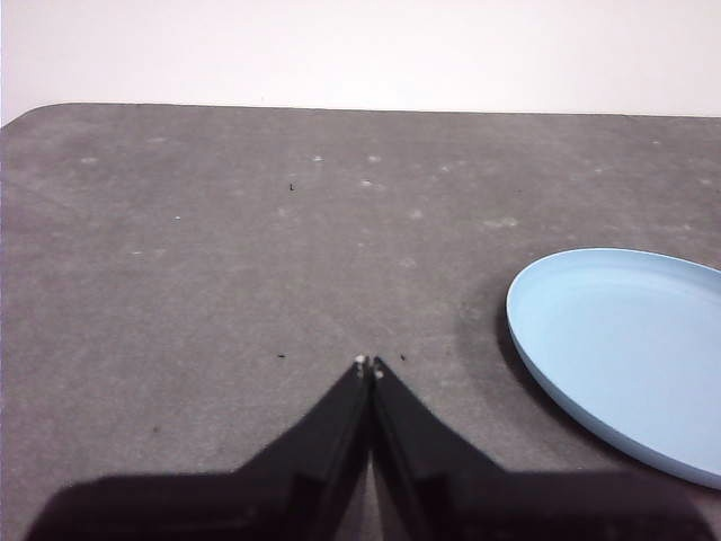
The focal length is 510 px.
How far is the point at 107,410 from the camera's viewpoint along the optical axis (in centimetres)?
26.1

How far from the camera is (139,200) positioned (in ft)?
1.50

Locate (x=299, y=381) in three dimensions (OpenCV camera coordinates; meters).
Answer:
(-0.039, 0.061, 0.284)

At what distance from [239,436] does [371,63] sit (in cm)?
58.2

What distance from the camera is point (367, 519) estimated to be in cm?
22.1

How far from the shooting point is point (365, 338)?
12.51 inches

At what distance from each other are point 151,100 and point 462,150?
1.392 ft

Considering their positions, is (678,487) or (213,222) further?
(213,222)

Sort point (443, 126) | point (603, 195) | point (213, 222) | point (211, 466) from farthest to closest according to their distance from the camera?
point (443, 126) → point (603, 195) → point (213, 222) → point (211, 466)

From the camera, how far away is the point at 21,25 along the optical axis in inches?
25.00

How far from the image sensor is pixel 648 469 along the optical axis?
246mm

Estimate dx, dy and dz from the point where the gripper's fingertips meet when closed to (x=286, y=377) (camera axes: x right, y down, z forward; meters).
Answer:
(-0.046, 0.032, 0.154)

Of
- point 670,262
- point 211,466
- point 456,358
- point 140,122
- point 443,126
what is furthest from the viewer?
point 443,126

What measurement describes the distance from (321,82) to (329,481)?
696 mm

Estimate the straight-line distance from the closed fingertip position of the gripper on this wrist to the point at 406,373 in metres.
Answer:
0.17

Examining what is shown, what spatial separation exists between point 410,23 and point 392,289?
463mm

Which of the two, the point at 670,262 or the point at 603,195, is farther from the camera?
the point at 603,195

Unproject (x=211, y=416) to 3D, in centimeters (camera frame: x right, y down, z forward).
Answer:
(-8.0, 7.4, 26.1)

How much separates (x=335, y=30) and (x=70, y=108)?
35.7 cm

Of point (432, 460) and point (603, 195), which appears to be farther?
point (603, 195)

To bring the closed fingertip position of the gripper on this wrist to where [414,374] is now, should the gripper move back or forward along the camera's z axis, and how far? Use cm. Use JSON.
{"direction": "forward", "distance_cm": 16.1}

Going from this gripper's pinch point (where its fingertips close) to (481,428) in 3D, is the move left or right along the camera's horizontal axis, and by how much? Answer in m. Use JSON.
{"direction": "right", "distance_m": 0.058}

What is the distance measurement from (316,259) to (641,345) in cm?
22.9

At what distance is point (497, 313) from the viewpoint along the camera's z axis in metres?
0.35

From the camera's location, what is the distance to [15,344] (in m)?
0.30

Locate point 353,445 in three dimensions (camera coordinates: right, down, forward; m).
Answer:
(-0.003, 0.033, 0.097)

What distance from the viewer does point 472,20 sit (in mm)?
683
